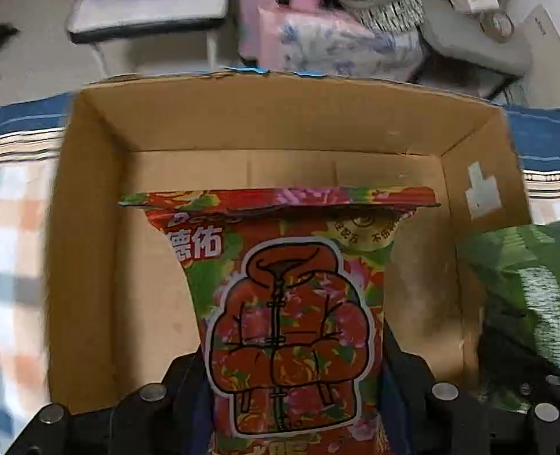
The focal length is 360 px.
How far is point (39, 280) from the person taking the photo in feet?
0.87

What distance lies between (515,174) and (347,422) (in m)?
0.24

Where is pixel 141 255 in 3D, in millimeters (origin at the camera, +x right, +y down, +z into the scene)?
(-117, 24, 285)

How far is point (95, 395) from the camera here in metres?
0.21

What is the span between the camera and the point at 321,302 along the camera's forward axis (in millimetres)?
93

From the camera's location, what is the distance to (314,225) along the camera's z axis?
0.09 meters

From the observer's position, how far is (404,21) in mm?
811

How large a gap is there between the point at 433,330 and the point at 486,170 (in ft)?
0.50

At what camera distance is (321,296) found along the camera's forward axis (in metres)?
0.09

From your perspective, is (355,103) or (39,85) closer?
(355,103)

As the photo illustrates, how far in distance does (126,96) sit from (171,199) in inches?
7.19

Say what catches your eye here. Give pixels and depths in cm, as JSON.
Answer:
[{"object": "open cardboard box", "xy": [270, 162], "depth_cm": 31.6}, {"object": "checkered worktop", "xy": [4, 243], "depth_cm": 26.9}]

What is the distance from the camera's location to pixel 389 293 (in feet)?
0.98

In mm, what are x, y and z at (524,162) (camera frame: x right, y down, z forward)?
(303, -83, 360)

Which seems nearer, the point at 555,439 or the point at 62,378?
the point at 555,439

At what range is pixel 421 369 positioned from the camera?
84 millimetres

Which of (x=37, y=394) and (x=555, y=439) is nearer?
(x=555, y=439)

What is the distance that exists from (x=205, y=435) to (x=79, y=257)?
0.619ft
